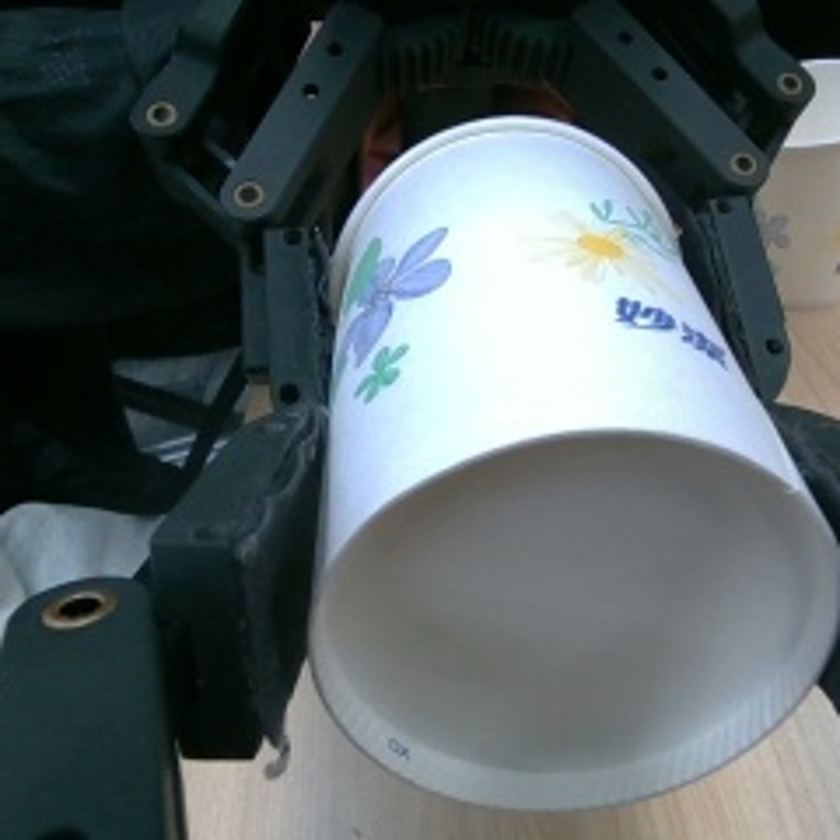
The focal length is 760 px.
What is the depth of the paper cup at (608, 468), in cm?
7.4
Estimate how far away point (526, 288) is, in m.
0.079
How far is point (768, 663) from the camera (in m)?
0.078
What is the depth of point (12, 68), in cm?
24.6
